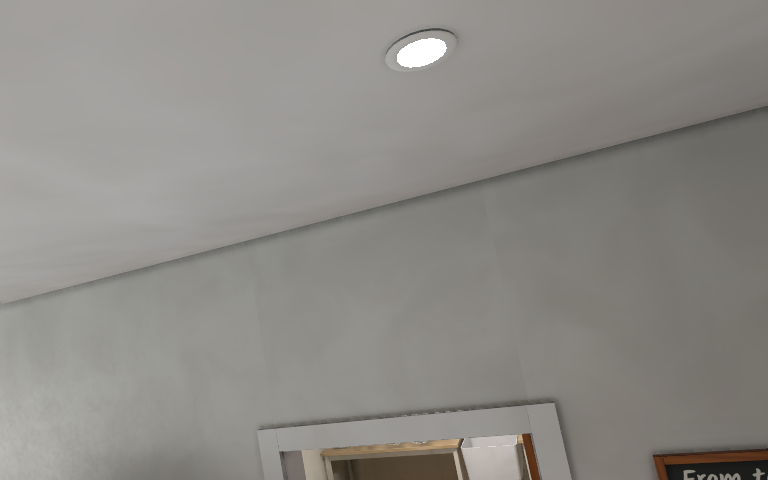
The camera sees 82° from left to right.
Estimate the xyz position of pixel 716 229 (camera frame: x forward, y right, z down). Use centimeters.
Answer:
(132.1, 99.2, -3.1)

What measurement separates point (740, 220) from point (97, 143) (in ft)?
5.308

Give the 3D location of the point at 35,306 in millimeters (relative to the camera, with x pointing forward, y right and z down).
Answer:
(2298, -1808, 345)

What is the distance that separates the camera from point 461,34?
0.581 metres

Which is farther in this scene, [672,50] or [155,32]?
[672,50]

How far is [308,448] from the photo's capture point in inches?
67.91

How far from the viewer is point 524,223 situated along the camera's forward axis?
1.504 m

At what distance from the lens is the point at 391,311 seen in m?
1.651

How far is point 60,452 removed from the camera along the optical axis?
219.9 centimetres

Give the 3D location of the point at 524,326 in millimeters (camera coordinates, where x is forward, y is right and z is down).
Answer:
(1492, 473, 291)

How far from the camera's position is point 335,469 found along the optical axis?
206.98 inches

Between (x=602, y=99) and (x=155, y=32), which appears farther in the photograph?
(x=602, y=99)

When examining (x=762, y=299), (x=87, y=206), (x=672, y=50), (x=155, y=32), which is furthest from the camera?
(x=762, y=299)

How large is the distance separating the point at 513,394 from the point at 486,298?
332 mm

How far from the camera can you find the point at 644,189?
138.8 centimetres

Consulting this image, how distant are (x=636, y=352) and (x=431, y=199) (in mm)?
824

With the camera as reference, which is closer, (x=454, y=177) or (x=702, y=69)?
(x=702, y=69)

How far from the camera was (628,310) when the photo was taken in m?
1.391

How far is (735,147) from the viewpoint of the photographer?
1313 millimetres

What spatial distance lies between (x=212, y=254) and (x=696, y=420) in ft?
6.071

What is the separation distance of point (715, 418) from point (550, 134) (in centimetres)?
98.1

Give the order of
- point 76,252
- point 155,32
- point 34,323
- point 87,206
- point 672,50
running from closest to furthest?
point 155,32 < point 672,50 < point 87,206 < point 76,252 < point 34,323

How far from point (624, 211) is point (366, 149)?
0.915 metres
